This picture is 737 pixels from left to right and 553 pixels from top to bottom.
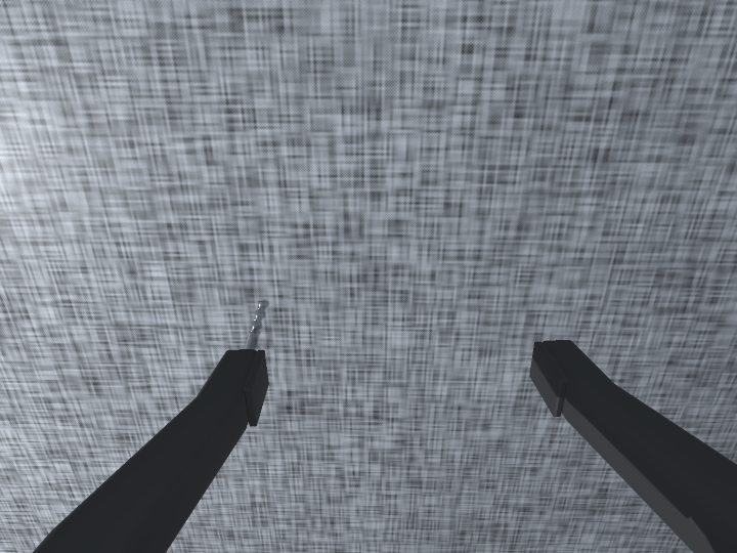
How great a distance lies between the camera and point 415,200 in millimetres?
300

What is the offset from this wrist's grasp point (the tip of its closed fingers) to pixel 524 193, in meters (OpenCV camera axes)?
(0.095, -0.080, 0.171)

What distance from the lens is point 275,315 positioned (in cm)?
33.9

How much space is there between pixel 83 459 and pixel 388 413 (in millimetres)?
282

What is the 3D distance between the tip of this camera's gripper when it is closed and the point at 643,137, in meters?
0.253

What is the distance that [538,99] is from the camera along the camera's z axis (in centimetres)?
27.3

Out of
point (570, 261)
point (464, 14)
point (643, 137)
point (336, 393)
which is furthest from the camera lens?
point (336, 393)

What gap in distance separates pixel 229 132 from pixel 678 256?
1.045 feet

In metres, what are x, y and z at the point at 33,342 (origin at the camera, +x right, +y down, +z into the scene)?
(-0.266, 0.052, 0.353)

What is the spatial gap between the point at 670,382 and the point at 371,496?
0.278 m

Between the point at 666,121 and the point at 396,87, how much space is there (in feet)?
0.557

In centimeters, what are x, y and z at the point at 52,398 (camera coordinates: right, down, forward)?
(-26.7, 10.3, 37.6)

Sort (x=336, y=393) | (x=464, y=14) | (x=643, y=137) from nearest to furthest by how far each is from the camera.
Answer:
(x=464, y=14), (x=643, y=137), (x=336, y=393)

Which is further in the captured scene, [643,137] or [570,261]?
[570,261]

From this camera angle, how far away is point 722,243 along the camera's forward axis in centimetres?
31.0

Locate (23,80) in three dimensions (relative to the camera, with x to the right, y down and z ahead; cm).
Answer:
(-21.2, -12.0, 27.3)

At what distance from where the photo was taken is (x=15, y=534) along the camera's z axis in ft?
1.476

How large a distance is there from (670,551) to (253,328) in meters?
0.470

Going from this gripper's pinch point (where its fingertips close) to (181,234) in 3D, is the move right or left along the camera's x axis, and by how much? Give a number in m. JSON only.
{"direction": "left", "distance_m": 0.140}

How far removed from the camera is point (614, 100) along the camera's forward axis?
27.3 cm

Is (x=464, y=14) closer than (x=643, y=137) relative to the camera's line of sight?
Yes

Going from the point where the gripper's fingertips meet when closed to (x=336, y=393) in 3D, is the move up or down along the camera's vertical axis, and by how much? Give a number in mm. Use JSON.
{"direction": "down", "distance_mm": 73}

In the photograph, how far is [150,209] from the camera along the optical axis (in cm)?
30.6

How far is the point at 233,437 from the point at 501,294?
26.1 centimetres

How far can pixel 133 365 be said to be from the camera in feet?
1.183

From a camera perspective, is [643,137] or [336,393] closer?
[643,137]

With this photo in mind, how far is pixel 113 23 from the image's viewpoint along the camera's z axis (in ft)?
0.850
